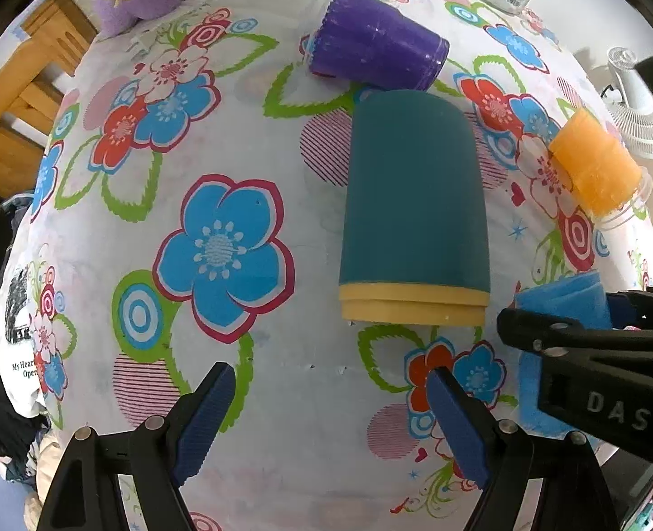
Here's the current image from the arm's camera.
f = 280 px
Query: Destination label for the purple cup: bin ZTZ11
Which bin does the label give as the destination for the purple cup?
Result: The label gives bin ZTZ11 as the destination for the purple cup.
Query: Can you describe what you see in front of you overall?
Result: A white fabric with a bright floral print covers the surface ahead, and several colourful cup-like objects lie on it. Black gripper parts reach in from the bottom and right edges, and some wooden furniture shows at the upper left.
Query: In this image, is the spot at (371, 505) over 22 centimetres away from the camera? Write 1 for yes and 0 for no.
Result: 0
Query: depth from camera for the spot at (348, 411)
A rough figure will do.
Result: approx. 14 centimetres
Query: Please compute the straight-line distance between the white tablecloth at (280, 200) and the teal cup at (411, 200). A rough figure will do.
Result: approx. 8 centimetres
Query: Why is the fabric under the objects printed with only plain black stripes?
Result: It isn't; the fabric is white with a colourful print of flowers, leaves and circles.
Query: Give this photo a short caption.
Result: Colourful cups on floral fabric
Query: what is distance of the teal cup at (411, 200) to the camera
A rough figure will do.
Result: approx. 10 centimetres
